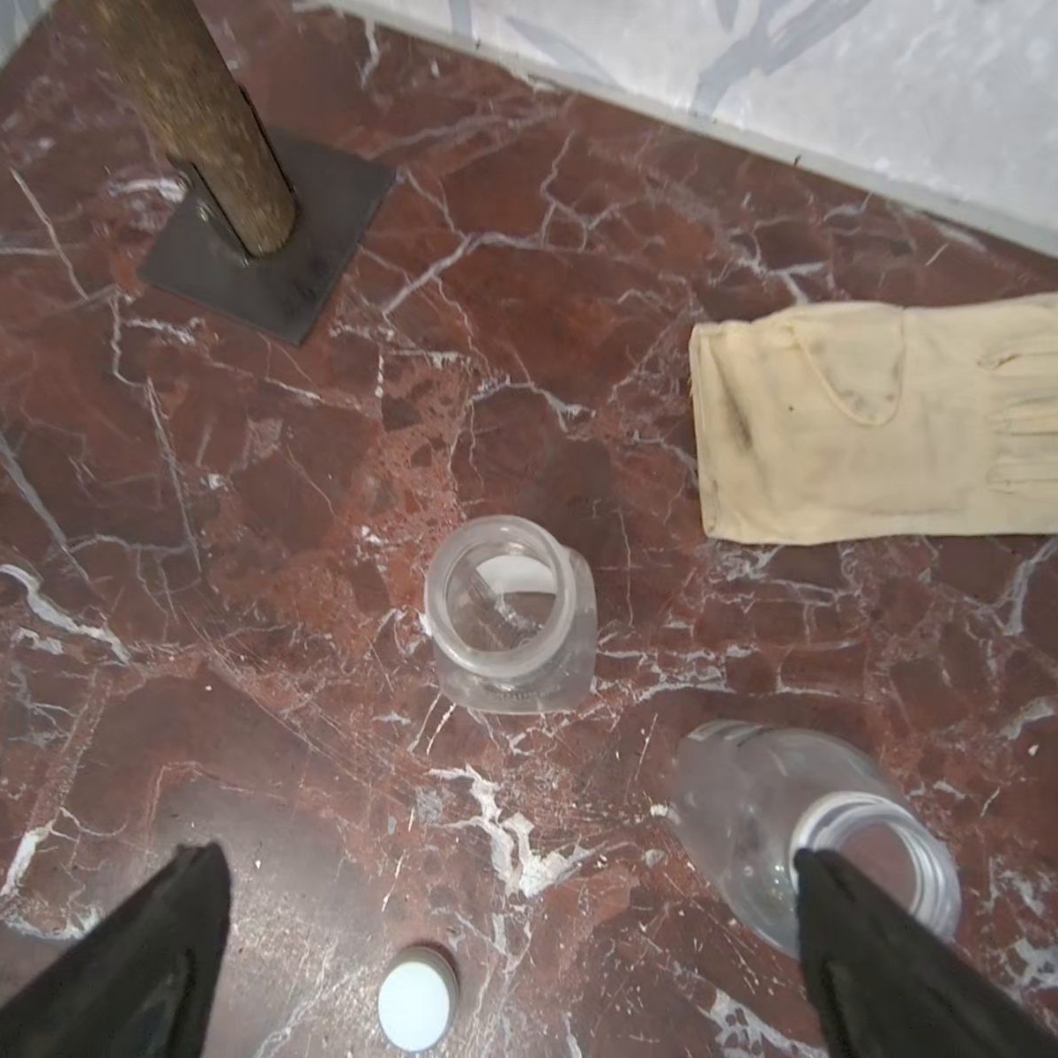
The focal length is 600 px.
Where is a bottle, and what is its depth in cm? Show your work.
Pixel: (779, 791)
Edges: (732, 910), (888, 779)
Apparent size = √((888 − 732)² + (910 − 779)²) = 204 px
Physical size ≈ 7.4 cm
Depth = focal length × physical size ÷ apparent size = 600 × 7.4 ÷ 204 = 21.8 cm
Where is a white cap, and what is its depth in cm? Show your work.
Pixel: (420, 989)
Edges: (382, 983), (452, 1016)
Apparent size = √((452 − 382)² + (1016 − 983)²) = 77 px
Physical size ≈ 3.9 cm
Depth = focal length × physical size ÷ apparent size = 600 × 3.9 ÷ 77 = 30.4 cm
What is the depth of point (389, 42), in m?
0.47
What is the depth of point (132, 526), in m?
0.39
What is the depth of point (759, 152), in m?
0.42
